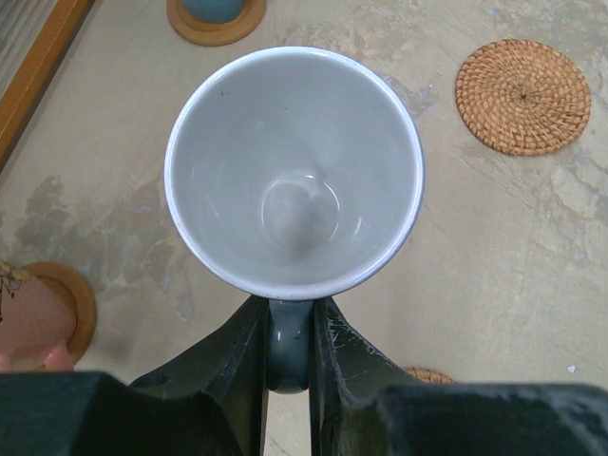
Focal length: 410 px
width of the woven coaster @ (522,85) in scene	11cm
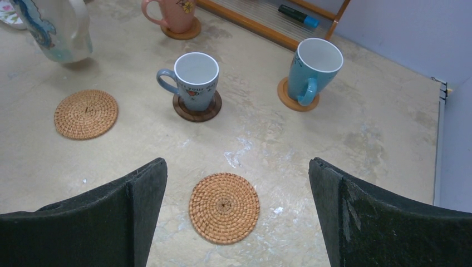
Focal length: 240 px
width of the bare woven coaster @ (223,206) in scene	11cm
